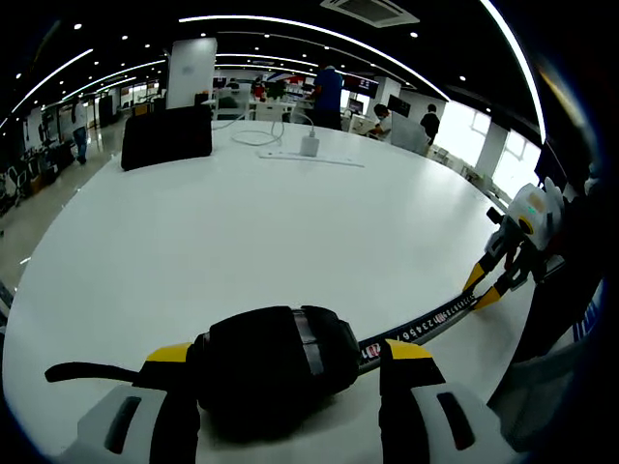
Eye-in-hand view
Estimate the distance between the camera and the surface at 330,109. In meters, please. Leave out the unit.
2.417

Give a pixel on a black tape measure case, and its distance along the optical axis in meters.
271,367, 0.060 meters

